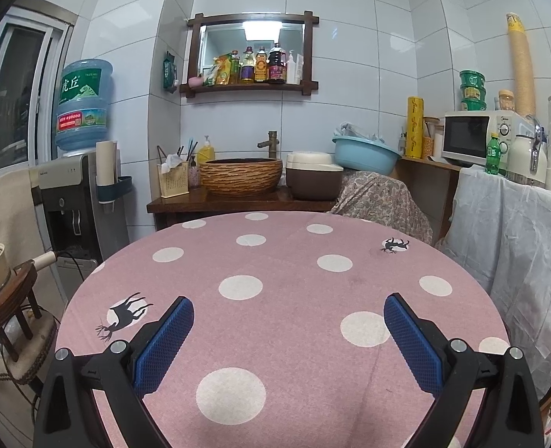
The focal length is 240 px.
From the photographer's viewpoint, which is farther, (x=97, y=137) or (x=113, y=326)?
(x=97, y=137)

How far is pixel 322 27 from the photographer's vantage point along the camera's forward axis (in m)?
1.050

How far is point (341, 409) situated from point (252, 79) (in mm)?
1332

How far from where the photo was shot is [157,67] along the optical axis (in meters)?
0.803

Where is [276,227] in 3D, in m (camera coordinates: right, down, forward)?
(0.003, 0.010, 0.620)

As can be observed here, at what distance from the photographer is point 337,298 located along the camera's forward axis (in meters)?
0.337

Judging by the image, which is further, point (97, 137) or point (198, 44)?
point (198, 44)

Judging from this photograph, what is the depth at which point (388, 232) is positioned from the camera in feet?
1.965

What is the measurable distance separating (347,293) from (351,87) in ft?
4.211

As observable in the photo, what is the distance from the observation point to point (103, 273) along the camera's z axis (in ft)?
1.216

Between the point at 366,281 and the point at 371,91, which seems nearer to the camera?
the point at 366,281

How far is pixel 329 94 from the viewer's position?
120.0 centimetres

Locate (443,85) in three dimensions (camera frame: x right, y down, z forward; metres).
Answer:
(0.932, -0.796, 0.913)

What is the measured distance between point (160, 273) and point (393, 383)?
39.9 centimetres

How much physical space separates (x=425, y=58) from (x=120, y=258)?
1.793 m

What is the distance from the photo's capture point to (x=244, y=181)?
928 mm

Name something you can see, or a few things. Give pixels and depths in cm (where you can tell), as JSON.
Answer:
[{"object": "water dispenser", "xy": [75, 186]}, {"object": "basin sink", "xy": [241, 176], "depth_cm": 91.7}, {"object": "round table", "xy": [288, 318], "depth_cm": 29.7}, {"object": "microwave", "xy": [478, 140], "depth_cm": 67.5}]

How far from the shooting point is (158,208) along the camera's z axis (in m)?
0.919
